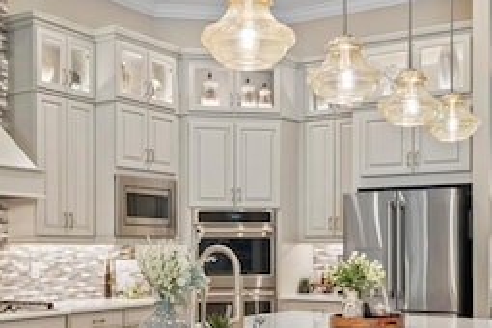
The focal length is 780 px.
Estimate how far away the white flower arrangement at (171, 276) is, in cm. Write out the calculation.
Endpoints: (139, 272), (205, 272)
Actual size ≈ 22.7 cm
Size in the image = 205 - 139 = 66 px
Distance = focal length × actual size / size in the image = 780 × 22.7 / 66 = 268.3 cm
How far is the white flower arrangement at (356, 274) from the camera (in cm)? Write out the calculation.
Endpoints: (327, 274), (385, 274)
Actual size ≈ 29.9 cm
Size in the image = 385 - 327 = 58 px
Distance = focal length × actual size / size in the image = 780 × 29.9 / 58 = 402.1 cm
